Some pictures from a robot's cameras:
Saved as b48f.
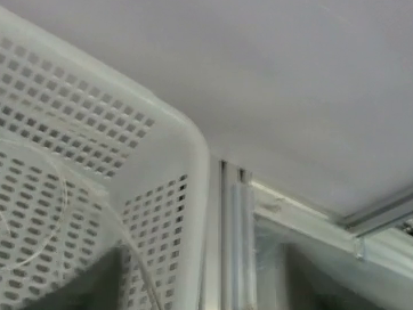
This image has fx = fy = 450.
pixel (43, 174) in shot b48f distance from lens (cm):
39.4
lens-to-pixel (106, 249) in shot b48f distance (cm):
38.9
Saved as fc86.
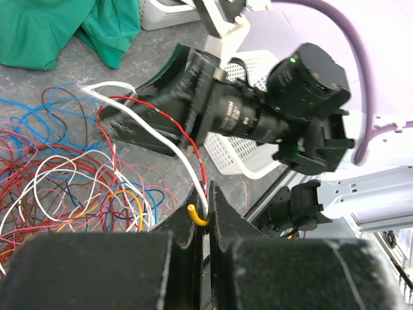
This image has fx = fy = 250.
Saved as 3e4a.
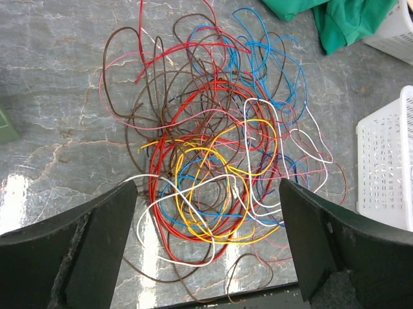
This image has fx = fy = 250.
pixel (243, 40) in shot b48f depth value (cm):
42.0
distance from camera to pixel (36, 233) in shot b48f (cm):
36.6
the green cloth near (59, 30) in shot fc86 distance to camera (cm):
43.2
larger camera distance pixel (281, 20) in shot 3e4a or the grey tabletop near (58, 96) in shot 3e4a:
pixel (281, 20) in shot 3e4a
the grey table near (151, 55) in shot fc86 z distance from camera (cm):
58.5
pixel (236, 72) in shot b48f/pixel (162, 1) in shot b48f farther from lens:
pixel (236, 72) in shot b48f
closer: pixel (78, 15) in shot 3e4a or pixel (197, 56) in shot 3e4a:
pixel (78, 15) in shot 3e4a
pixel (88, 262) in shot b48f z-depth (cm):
37.6
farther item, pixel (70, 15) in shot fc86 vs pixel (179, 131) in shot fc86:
pixel (70, 15) in shot fc86
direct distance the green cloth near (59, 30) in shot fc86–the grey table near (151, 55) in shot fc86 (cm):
19.9
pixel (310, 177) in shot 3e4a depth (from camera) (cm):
42.9
